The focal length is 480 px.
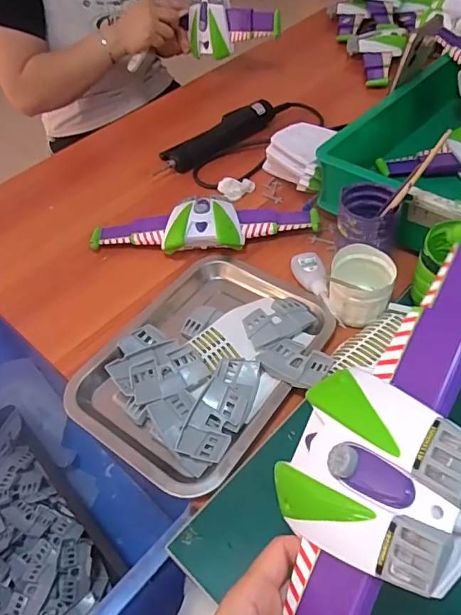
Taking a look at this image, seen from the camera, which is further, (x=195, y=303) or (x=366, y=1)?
(x=366, y=1)

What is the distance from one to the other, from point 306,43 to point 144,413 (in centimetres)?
87.3

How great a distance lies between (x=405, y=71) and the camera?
0.648 meters

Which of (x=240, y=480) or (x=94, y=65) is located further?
(x=94, y=65)

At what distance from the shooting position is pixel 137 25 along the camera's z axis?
0.850 meters

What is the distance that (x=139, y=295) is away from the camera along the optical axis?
58.6 cm

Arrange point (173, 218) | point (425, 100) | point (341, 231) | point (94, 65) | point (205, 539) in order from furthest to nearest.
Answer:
1. point (94, 65)
2. point (425, 100)
3. point (173, 218)
4. point (341, 231)
5. point (205, 539)

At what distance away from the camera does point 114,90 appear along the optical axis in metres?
1.007

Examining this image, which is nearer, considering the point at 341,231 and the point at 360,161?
the point at 341,231

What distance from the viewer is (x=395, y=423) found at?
0.749 ft

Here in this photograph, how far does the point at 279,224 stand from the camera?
1.975ft

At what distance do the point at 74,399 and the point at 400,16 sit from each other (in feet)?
3.241

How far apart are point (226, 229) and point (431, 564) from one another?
44.0 cm

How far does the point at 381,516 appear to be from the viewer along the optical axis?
0.700 ft

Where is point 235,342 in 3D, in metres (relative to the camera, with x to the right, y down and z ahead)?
(0.005, 0.036, 0.502)

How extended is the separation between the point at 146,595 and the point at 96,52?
0.884 metres

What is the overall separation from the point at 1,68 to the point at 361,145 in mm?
653

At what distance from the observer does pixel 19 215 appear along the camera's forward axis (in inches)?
26.87

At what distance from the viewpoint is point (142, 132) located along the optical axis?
0.868 meters

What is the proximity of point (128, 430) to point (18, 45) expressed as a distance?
760mm

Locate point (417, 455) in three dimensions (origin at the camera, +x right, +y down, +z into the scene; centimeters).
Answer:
(8.3, 6.5, 21.3)

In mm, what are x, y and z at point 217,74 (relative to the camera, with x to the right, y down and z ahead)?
(-27, -470, 977)

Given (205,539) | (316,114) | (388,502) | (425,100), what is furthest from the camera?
(316,114)
